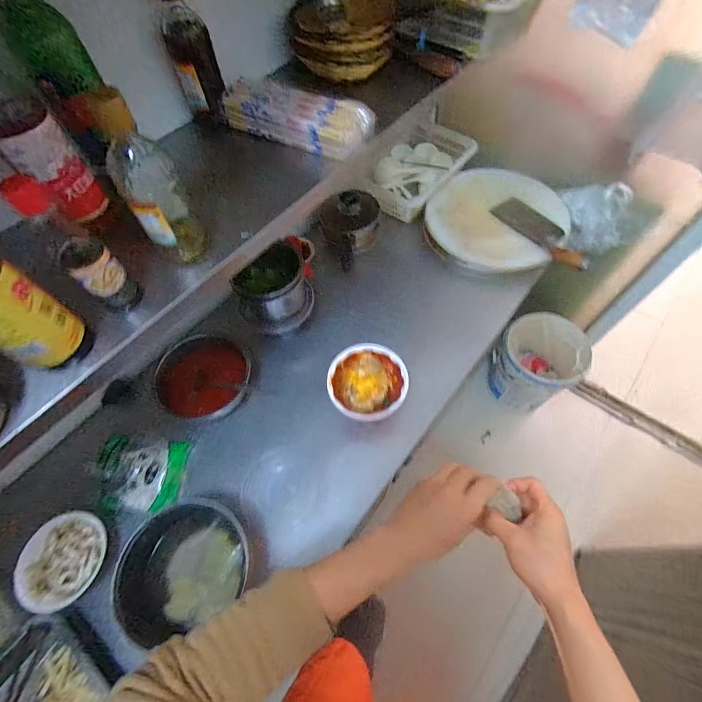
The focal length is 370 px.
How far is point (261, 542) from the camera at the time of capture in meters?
0.677

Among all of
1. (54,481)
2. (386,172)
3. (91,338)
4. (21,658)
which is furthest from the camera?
(386,172)

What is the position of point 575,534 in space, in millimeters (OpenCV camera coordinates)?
(801, 652, 1302)

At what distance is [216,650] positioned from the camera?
0.323 meters

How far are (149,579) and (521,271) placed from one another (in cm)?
101.4

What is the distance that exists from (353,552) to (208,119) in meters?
0.694

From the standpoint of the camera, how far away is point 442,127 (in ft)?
3.831

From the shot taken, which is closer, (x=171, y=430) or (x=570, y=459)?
(x=171, y=430)

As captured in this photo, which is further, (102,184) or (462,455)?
(462,455)

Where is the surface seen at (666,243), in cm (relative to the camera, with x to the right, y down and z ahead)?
(86.4, -29.6, 100.2)

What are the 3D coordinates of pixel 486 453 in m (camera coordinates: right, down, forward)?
(0.549, 0.416, 1.482)

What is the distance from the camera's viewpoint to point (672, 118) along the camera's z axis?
80.6cm

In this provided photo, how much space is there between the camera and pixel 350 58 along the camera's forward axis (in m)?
0.645

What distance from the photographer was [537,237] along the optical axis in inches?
37.05

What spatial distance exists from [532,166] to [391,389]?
2.581 feet

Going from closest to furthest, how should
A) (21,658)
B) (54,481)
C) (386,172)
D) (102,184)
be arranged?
1. (102,184)
2. (21,658)
3. (54,481)
4. (386,172)

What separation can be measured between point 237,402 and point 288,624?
497 mm

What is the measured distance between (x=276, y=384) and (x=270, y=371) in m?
0.033

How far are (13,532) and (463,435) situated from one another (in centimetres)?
132.7

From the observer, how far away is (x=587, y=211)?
998mm

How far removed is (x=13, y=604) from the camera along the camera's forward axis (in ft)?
1.910

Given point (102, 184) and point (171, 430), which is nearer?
point (102, 184)

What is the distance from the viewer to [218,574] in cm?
65.6
